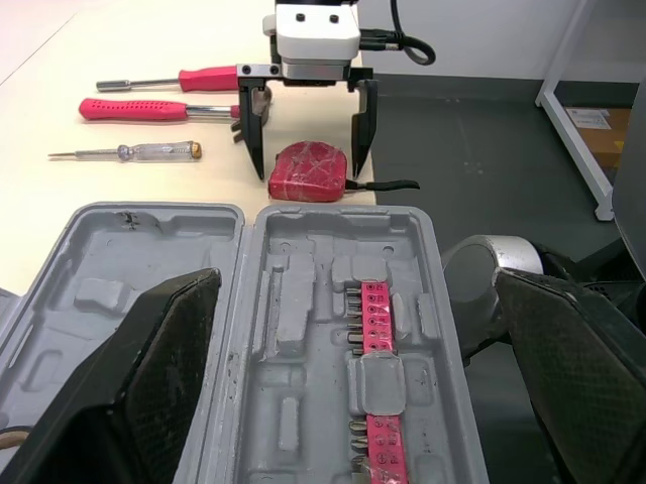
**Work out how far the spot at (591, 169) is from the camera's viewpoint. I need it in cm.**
133 cm

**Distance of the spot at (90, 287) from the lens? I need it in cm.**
24 cm

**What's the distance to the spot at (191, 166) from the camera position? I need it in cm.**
33 cm

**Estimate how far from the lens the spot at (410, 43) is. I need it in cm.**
28 cm

